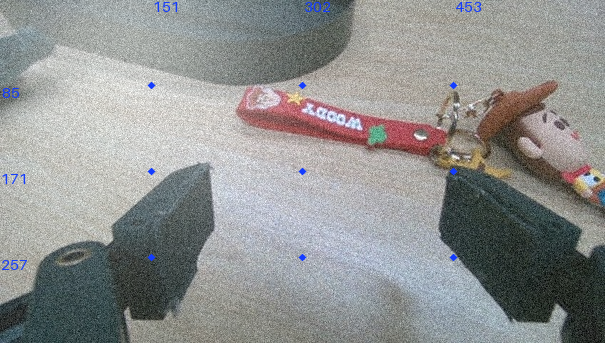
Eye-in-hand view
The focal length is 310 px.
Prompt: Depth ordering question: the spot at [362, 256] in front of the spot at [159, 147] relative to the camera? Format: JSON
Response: {"answer": true}

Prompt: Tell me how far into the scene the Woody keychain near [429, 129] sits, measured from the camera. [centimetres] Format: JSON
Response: {"answer_cm": 16.0}

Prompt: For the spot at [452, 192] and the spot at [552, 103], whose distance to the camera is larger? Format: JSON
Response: {"answer": "spot at [552, 103]"}

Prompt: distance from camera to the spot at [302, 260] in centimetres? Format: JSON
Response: {"answer_cm": 12.4}

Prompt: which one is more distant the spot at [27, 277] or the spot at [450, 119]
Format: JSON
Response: {"answer": "spot at [450, 119]"}

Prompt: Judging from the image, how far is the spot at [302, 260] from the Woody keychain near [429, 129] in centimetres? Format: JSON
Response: {"answer_cm": 9.4}

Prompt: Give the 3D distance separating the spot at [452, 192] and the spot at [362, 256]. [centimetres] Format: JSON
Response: {"answer_cm": 5.0}

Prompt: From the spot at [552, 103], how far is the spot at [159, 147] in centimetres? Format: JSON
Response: {"answer_cm": 22.7}

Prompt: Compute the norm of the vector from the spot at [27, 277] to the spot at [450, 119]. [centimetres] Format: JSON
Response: {"answer_cm": 21.0}

